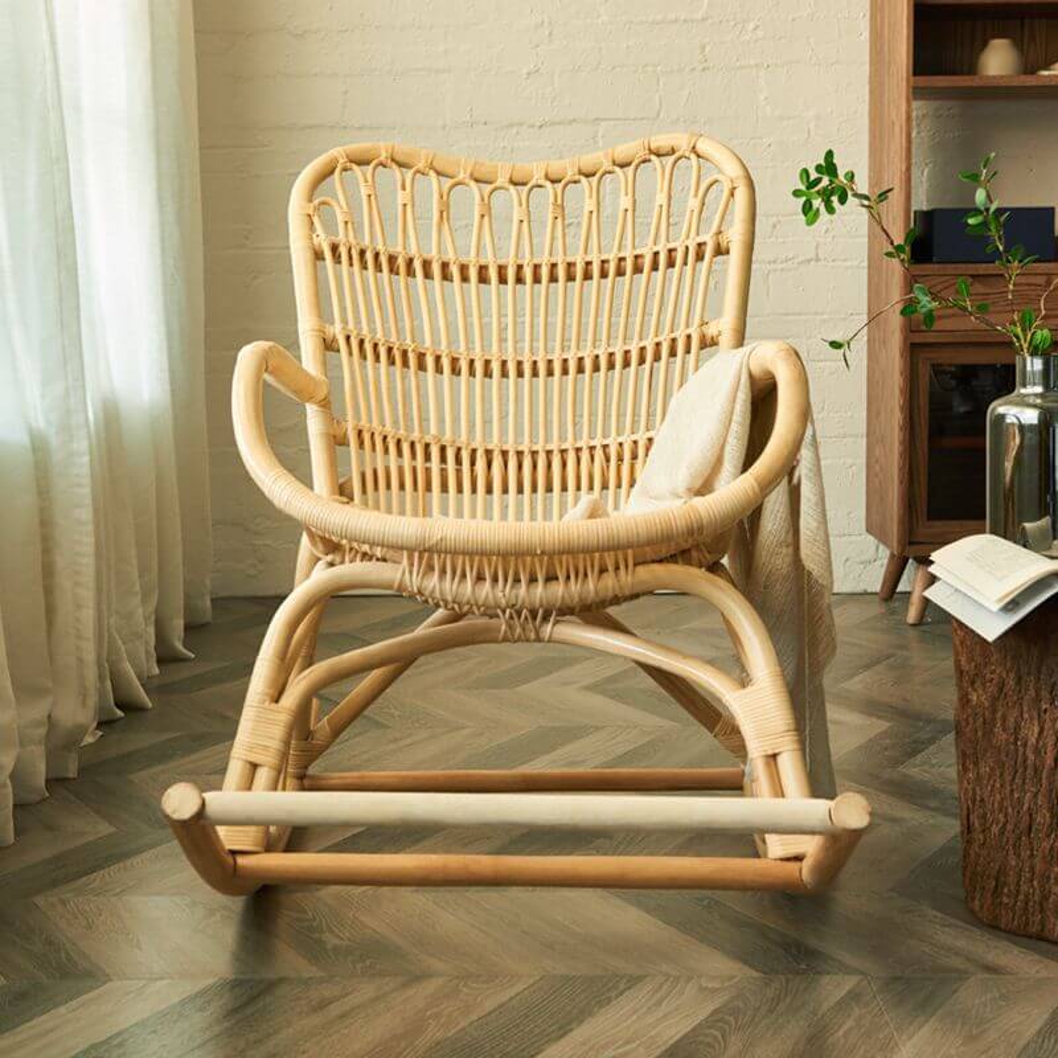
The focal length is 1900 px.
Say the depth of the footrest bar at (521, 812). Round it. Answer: 1.9 meters
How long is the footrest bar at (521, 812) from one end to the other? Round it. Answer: 0.6 meters
